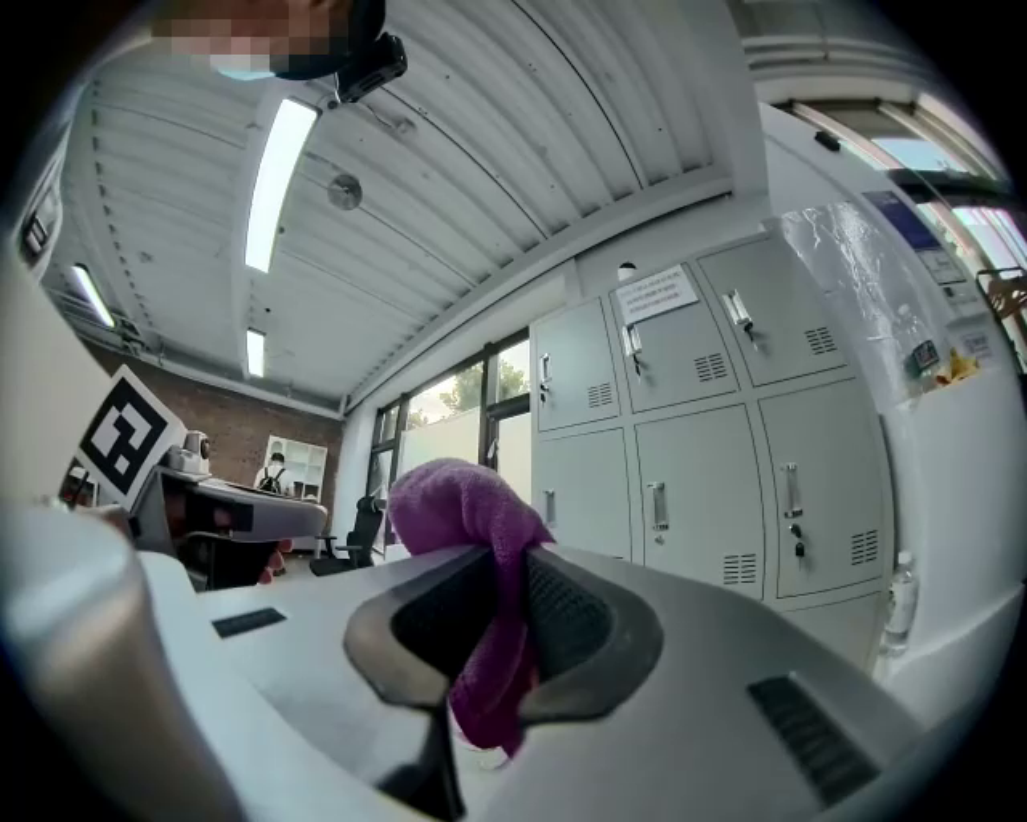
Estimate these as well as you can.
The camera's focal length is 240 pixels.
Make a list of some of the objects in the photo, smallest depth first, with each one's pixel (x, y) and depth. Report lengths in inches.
- grey metal locker: [703, 520]; 16.2 in
- grey metal locker: [679, 355]; 21.0 in
- white paper sign: [669, 289]; 22.7 in
- grey metal locker: [580, 484]; 24.6 in
- grey metal locker: [575, 382]; 28.2 in
- black office chair: [369, 511]; 85.8 in
- white shelf: [305, 463]; 128.5 in

